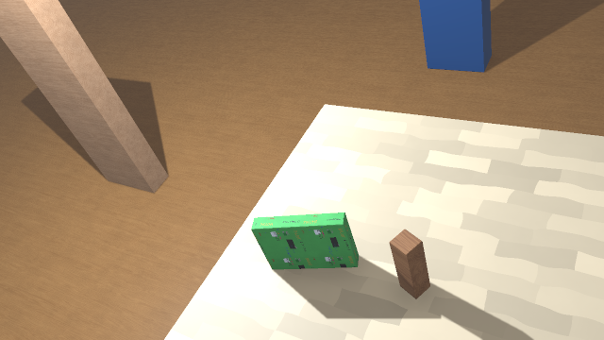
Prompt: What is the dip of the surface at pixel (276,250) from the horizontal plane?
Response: Around 90 degrees.

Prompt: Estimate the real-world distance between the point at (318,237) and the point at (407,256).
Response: Around 15 cm.

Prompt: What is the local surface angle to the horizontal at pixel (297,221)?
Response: Around 1 degree.

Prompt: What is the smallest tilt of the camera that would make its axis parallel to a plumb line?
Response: Around 48 degrees.

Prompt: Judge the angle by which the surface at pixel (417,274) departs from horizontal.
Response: Around 90 degrees.

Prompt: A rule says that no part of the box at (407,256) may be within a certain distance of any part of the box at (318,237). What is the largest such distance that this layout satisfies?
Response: Around 7 cm.

